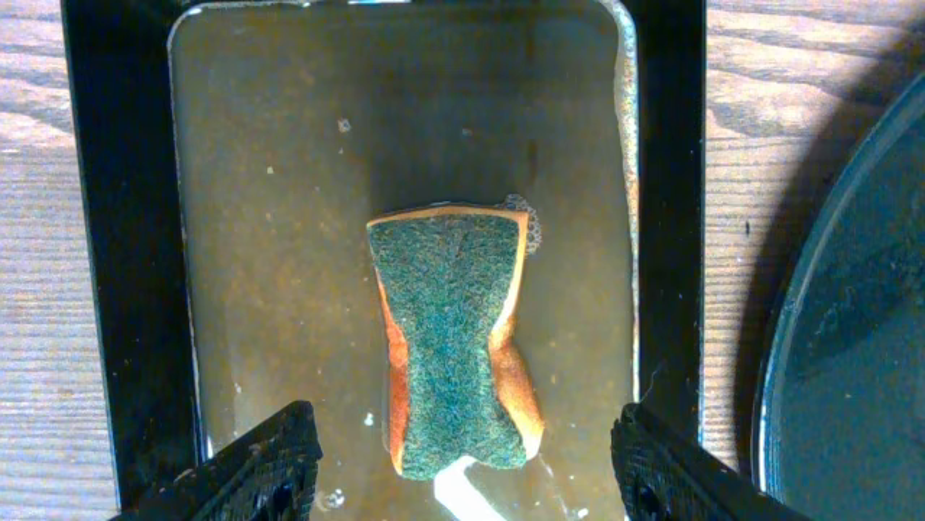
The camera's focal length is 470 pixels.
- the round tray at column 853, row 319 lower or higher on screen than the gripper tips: higher
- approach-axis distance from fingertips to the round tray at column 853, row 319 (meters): 0.084
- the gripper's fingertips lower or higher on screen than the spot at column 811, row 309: lower
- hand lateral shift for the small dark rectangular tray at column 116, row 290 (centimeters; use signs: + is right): -10.8
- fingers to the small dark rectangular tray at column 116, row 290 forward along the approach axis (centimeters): 5.4
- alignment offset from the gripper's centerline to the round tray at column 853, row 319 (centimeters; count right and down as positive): (15.3, 2.8)
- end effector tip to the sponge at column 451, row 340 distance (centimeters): 5.7
